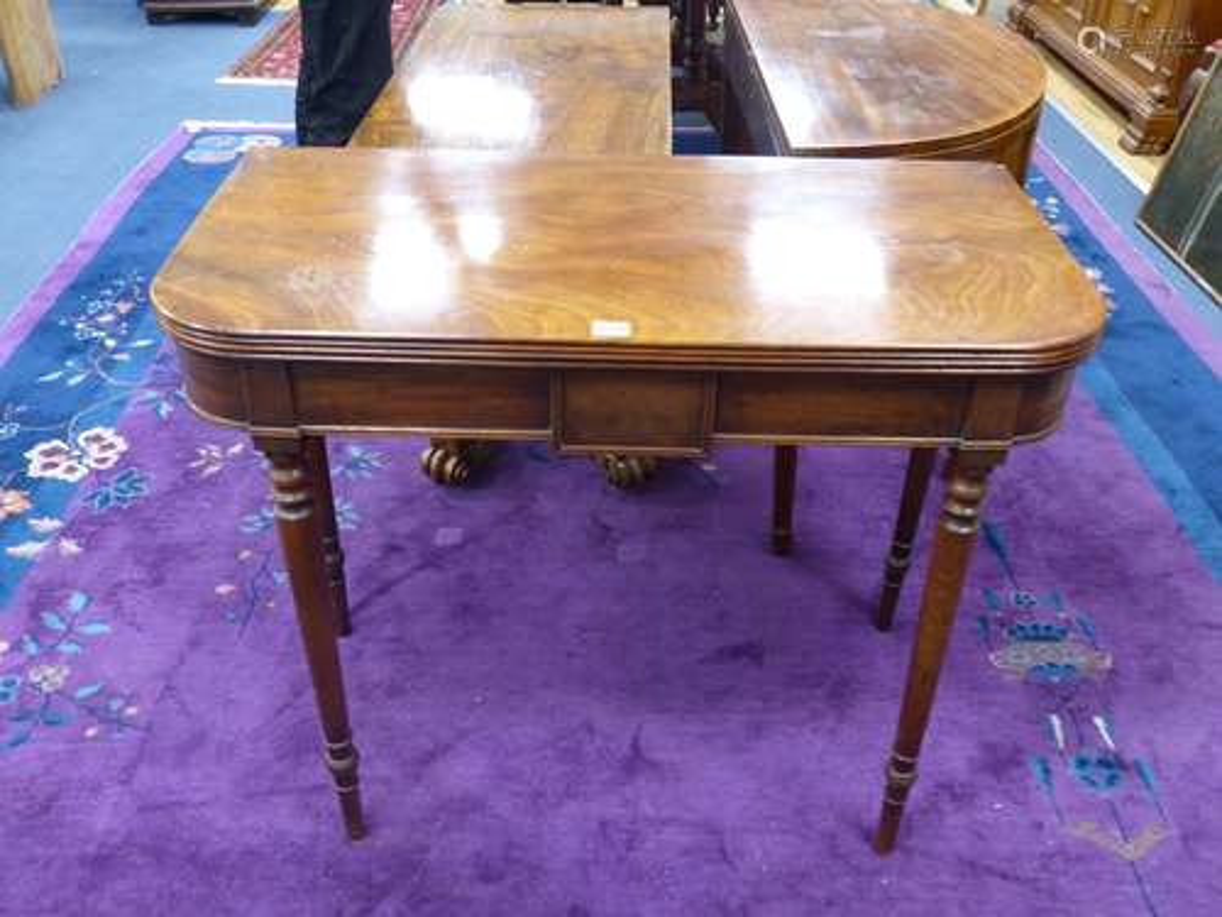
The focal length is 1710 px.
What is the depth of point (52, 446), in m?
2.922
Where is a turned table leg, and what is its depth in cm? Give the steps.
Location: (932, 629)
Edges: (883, 849), (976, 453)
Span in the image = √((976 - 883)² + (849 - 453)²) = 407 px
Real span ≈ 45.5 cm
Depth = focal length · real span / span in the image = 1710 · 45.5 / 407 = 191.2 cm
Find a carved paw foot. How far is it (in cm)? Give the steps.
Location: (455, 460)
Edges: (421, 468), (492, 451)
Span in the image = √((492 - 421)² + (468 - 451)²) = 73 px
Real span ≈ 12.1 cm
Depth = focal length · real span / span in the image = 1710 · 12.1 / 73 = 283.4 cm
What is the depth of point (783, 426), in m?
1.785
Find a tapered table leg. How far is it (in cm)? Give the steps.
Location: (316, 610)
Edges: (287, 443), (355, 835)
Span in the image = √((355 - 287)² + (835 - 443)²) = 398 px
Real span ≈ 44.3 cm
Depth = focal length · real span / span in the image = 1710 · 44.3 / 398 = 190.3 cm
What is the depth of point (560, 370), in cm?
173.7
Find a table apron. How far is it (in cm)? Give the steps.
Location: (621, 402)
Edges: (189, 394), (1054, 409)
Span in the image = √((1054 - 189)² + (409 - 394)²) = 865 px
Real span ≈ 89.8 cm
Depth = focal length · real span / span in the image = 1710 · 89.8 / 865 = 177.5 cm
